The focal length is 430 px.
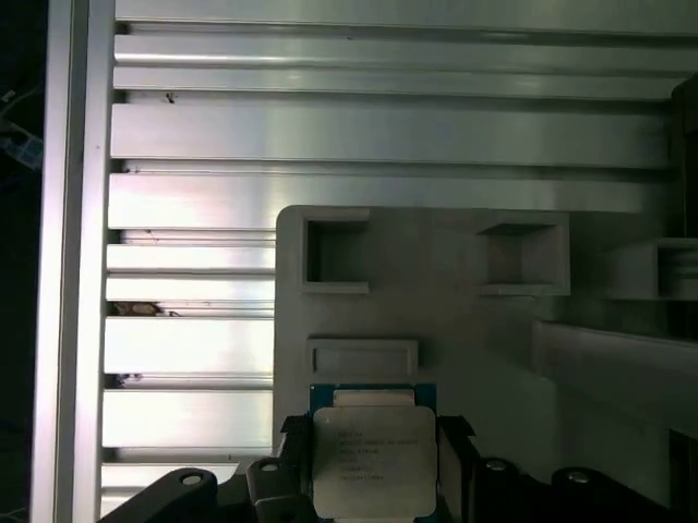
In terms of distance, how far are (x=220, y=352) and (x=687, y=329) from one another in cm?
25.4

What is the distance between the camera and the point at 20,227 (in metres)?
1.023

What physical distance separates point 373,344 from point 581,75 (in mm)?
198

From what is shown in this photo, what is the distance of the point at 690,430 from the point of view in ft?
0.440

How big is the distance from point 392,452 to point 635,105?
244mm

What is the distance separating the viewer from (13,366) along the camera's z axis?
1.019 metres

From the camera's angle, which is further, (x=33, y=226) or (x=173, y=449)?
(x=33, y=226)

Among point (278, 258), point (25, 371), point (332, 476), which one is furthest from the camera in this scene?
point (25, 371)

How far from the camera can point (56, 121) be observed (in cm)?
23.9

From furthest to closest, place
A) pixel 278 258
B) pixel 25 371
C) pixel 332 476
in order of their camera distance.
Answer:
pixel 25 371 → pixel 278 258 → pixel 332 476

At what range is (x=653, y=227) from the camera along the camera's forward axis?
242mm

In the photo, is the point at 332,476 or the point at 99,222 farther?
the point at 99,222

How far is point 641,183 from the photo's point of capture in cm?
24.7

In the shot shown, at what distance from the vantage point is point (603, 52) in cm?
25.0

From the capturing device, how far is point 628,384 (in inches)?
6.36

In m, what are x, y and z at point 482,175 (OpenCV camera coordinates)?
(0.076, -0.052, 0.246)

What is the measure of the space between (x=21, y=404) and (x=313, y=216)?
3.876 ft

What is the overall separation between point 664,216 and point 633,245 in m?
0.056

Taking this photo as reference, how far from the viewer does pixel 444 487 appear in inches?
5.19

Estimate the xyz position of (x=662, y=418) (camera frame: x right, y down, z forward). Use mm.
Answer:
(108, 52, 146)

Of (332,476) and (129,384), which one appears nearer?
(332,476)

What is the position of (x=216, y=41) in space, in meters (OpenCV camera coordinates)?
(-0.076, -0.129, 0.244)

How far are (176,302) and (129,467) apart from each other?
94 millimetres
